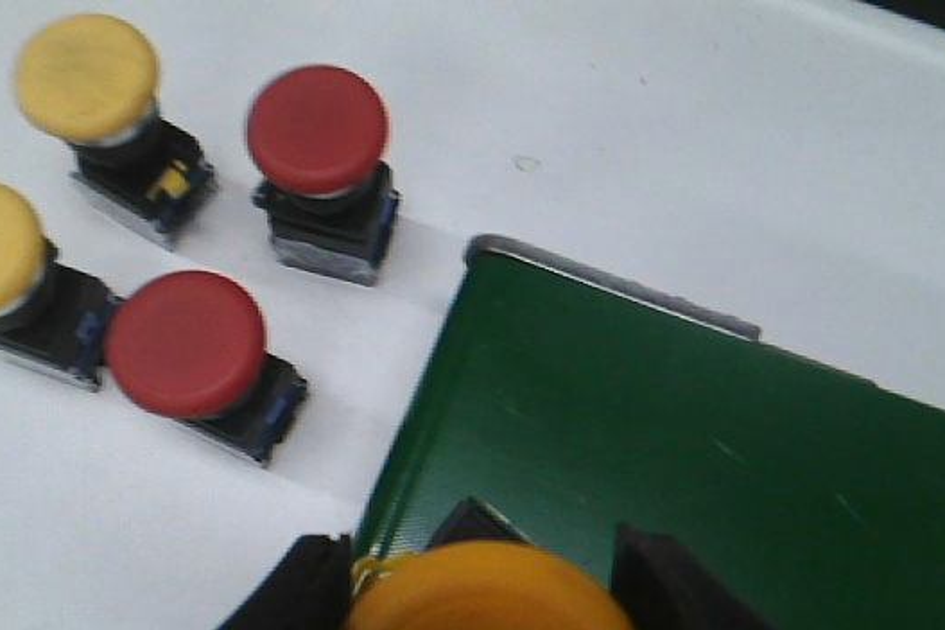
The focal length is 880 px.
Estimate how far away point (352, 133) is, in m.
0.234
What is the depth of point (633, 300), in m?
0.231
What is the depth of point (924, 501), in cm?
22.2
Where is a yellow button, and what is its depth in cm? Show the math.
Pixel: (88, 67)
Opposite edges: (15, 78), (156, 78)
Size in the image = 156 - 15 = 141 px
Actual size ≈ 3.6 cm
Depth = focal length * actual size / size in the image = 880 * 3.6 / 141 = 22.5 cm
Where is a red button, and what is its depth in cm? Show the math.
Pixel: (316, 126)
Opposite edges: (248, 130), (386, 130)
Size in the image = 386 - 248 = 138 px
Actual size ≈ 3.6 cm
Depth = focal length * actual size / size in the image = 880 * 3.6 / 138 = 23.0 cm
